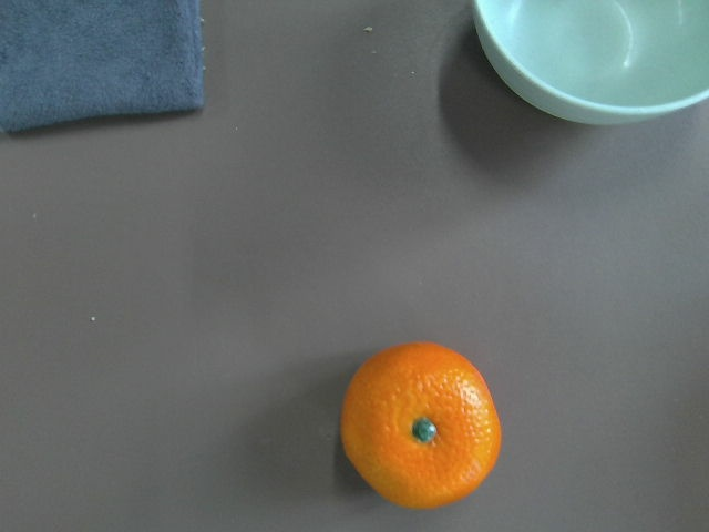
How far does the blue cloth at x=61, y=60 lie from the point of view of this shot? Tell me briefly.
About 25.8 cm from the camera.
